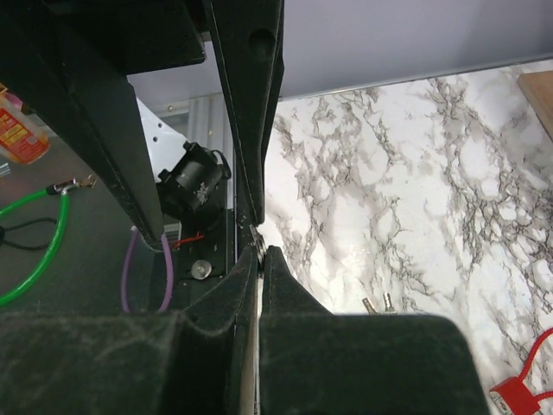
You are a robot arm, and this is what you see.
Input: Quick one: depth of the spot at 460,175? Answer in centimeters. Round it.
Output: 51 centimeters
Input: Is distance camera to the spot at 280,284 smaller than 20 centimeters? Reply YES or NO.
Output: YES
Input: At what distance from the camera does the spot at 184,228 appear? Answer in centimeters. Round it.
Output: 53 centimeters
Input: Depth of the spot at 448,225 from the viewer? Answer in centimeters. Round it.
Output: 47 centimeters
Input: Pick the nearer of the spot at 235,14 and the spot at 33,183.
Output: The spot at 235,14
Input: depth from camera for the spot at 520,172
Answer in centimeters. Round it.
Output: 50 centimeters
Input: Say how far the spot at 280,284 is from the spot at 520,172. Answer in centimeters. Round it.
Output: 54 centimeters
